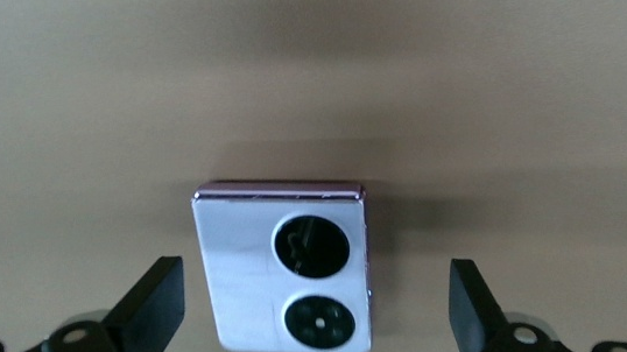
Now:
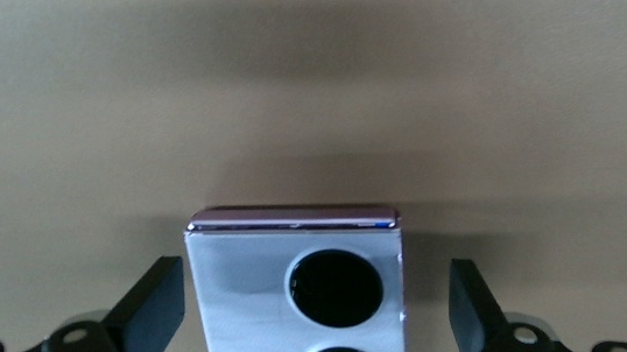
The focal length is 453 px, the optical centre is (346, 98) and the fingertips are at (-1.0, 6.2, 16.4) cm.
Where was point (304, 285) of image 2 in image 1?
[286, 243]
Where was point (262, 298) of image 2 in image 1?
[253, 254]
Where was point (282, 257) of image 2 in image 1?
[269, 220]
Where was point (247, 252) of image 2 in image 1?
[241, 216]
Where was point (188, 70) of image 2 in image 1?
[196, 55]
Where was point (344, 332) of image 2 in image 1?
[319, 282]
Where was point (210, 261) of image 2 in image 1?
[211, 223]
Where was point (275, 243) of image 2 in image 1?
[264, 209]
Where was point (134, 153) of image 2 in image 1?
[151, 131]
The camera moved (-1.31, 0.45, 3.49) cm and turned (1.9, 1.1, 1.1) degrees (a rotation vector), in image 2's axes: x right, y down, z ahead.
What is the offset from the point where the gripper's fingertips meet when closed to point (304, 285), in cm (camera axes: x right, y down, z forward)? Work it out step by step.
In image 1: (286, 243)
Lens distortion: small
Corrected for the turn = (286, 243) rotated by (-1.9, -1.1, -1.1) degrees = (279, 261)
Shift in x = 279 − 304 = -25 px
Pixels from centre = 279 − 346 = -67 px
Depth = (focal length × move right − pixels from centre × move ahead) ÷ shift = (453 × (-1.31) − (-67) × 3.49) ÷ (-25) = (-593.43 − (-233.83)) ÷ (-25) = -359.6 ÷ (-25) = 14.4 cm
Right of the camera = (x − centre x) × depth ÷ focal length = (304 − 346) × 14.4 ÷ 453 = -1.3 cm
Down from the camera = (y − centre y) × depth ÷ focal length = (285 − 98) × 14.4 ÷ 453 = 5.9 cm
Offset = (right, down, depth) − fingertips = (-1.3, 5.9, 14.4) − (-1.0, 6.2, 16.4) = (-0.3, -0.3, -2.0) cm
Would the fingertips close on that exact spot? yes
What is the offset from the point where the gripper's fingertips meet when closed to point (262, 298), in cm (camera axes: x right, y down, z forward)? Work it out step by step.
In image 1: (253, 254)
Lens distortion: small, but the shift is too small to rely on once the turn is undone
Estimated depth ≈ 15.7 cm
Right of the camera = (x − centre x) × depth ÷ focal length = (262 − 346) × 15.7 ÷ 453 = -2.9 cm
Down from the camera = (y − centre y) × depth ÷ focal length = (298 − 98) × 15.7 ÷ 453 = 6.9 cm
Offset = (right, down, depth) − fingertips = (-2.9, 6.9, 15.7) − (-1.0, 6.2, 16.4) = (-1.9, 0.7, -0.7) cm
Would the fingertips close on that exact spot? yes
